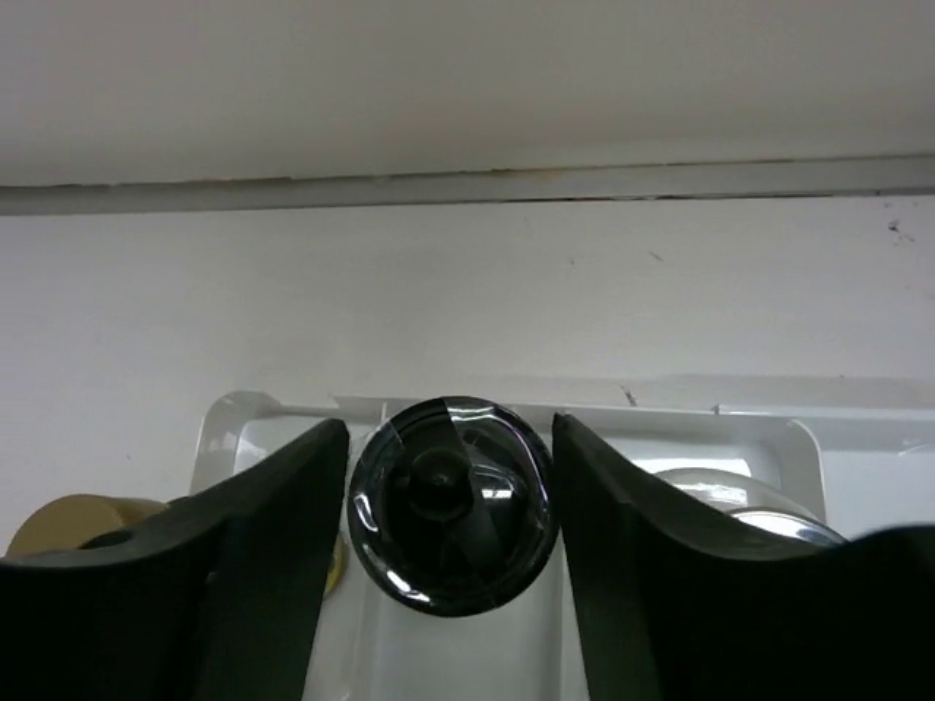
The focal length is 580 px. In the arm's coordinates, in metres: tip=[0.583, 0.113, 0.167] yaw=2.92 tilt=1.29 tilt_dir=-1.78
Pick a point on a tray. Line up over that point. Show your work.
Tray: at (855, 466)
Where the gripper would land: (454, 444)
Gap right in the picture ≈ 0.179 m
Gap up in the picture ≈ 0.017 m (as if seen from straight overhead; perspective puts the point's pixel below the landing spot)
Picture right, in the arm's axes = (cos(yaw), sin(yaw)) = (cos(2.92), sin(2.92)) = (-0.976, 0.220)
Picture up, in the arm's axes = (-sin(yaw), cos(yaw)) = (-0.220, -0.976)
Move = gap right × picture right + gap up × picture up = 0.179 × (-0.976, 0.220) + 0.017 × (-0.220, -0.976) = (-0.178, 0.023) m
New position = tip + move = (0.583, 0.113) + (-0.178, 0.023) = (0.405, 0.136) m
Distance to move = √((-0.178)² + 0.023²) = 0.179 m
Already lined up (within 0.02 m)? 0.179 ≥ 0.02, so no
